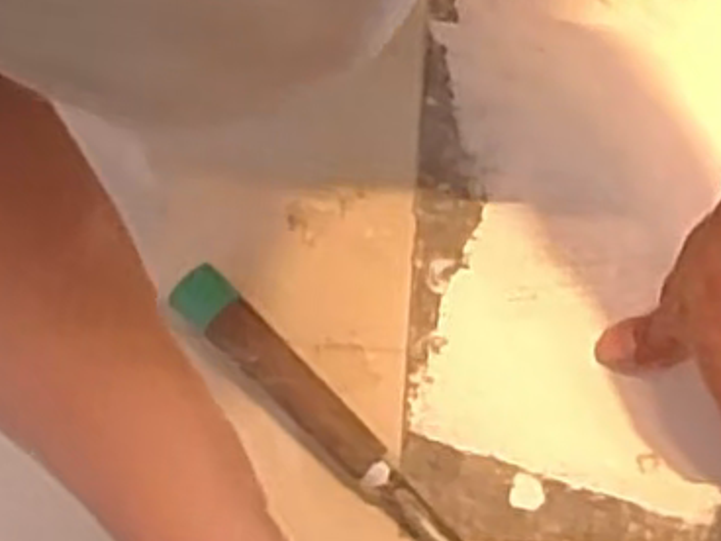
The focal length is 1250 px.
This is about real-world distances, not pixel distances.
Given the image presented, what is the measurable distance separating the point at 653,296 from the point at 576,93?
4.00 inches

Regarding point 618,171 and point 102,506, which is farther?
point 618,171

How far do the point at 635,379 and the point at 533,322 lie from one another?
0.169 ft

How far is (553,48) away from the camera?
580 mm

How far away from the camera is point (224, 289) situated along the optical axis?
0.55 metres

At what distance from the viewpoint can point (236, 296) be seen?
1.795 feet

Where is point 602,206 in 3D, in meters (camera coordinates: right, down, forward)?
(0.111, -0.029, 0.564)

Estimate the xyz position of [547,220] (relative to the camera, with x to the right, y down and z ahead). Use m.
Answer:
(0.085, -0.023, 0.565)

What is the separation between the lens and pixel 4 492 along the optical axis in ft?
1.82

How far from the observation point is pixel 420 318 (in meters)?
0.56

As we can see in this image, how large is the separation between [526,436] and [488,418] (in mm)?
18

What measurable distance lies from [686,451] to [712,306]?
0.10 meters

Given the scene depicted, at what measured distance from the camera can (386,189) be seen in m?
0.57

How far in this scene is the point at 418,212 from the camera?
568mm

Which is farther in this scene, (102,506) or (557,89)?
(557,89)

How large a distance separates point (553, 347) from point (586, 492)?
0.07 m

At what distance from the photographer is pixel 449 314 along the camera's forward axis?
1.826ft

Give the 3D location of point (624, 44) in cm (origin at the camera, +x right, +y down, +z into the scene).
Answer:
(12.4, -10.7, 58.0)

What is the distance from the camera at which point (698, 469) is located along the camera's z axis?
53.1cm

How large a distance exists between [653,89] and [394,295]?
15.5 cm

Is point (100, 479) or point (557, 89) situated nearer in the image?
point (100, 479)
